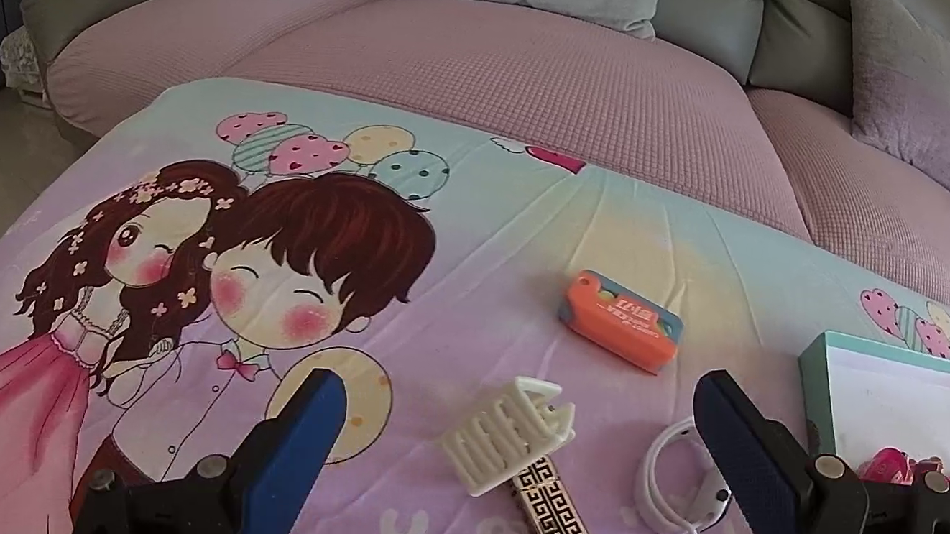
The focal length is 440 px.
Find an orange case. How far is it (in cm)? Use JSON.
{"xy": [619, 322], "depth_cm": 22.9}
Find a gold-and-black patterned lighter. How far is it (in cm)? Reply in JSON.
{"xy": [565, 532], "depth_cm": 15.7}
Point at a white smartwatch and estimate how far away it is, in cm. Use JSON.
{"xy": [670, 484], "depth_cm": 18.7}
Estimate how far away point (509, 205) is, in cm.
30.7
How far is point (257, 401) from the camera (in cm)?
18.2
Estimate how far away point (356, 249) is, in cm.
25.3
